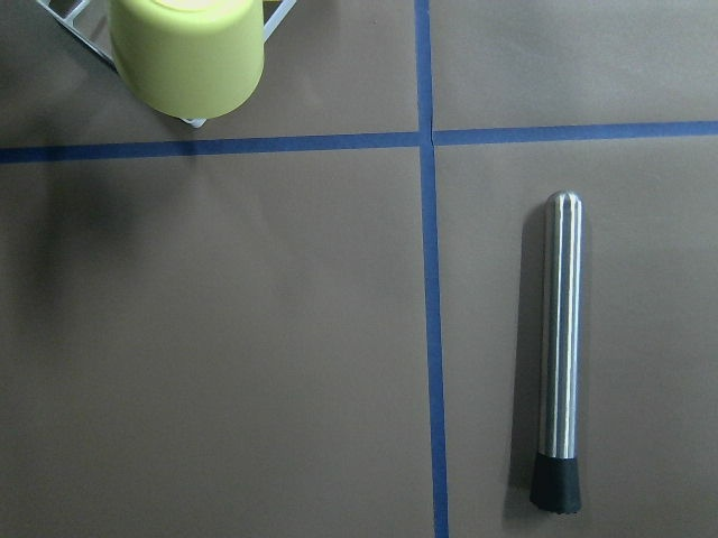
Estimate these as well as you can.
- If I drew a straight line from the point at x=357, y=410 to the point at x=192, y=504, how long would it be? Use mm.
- 131 millimeters.
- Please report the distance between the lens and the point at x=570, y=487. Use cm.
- 33.8 centimeters.
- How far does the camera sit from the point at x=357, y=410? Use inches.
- 14.1 inches.
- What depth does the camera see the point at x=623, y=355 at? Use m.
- 0.359 meters.
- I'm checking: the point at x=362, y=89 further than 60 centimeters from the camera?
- No.
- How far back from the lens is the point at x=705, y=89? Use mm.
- 353 millimeters.
